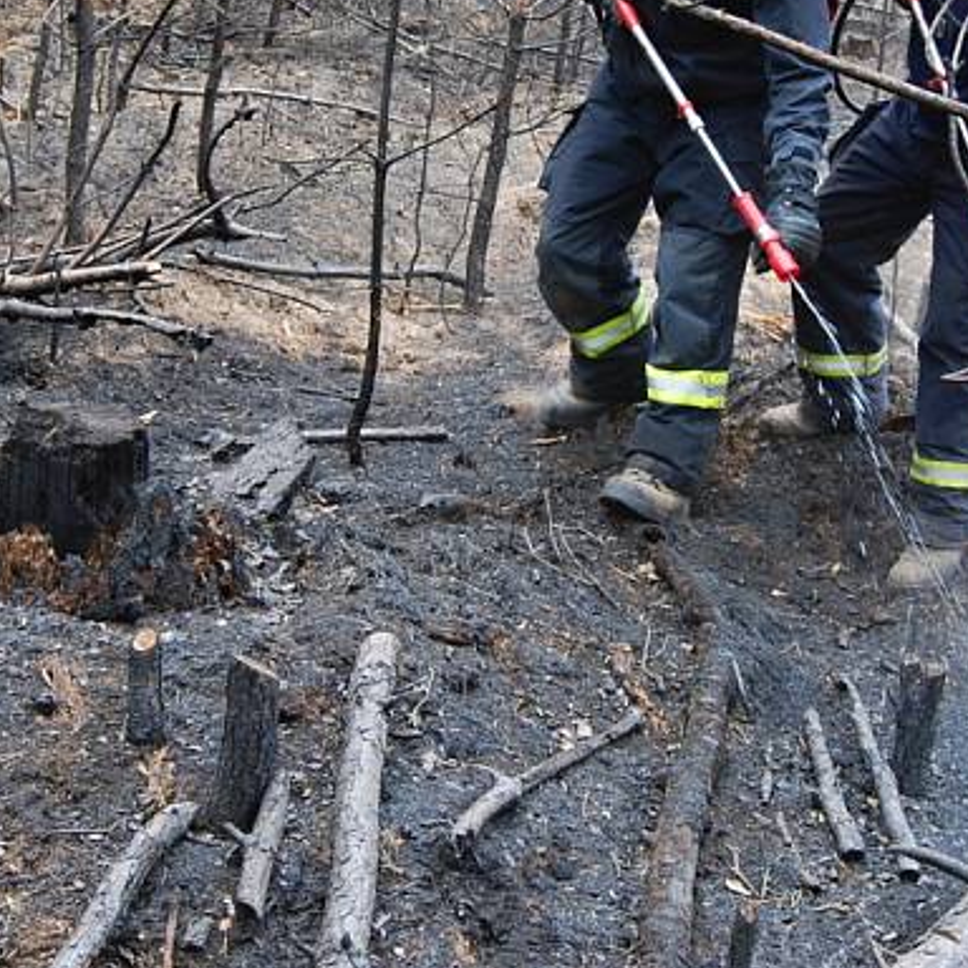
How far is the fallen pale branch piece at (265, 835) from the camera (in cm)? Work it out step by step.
Endpoints: (283, 768), (248, 920)
Physical size ≈ 28.5 cm
Apparent size = √((283 − 248)² + (920 − 768)²) = 156 px
Focal length ≈ 1680 px
Depth = focal length × physical size / apparent size = 1680 × 28.5 / 156 = 306.9 cm
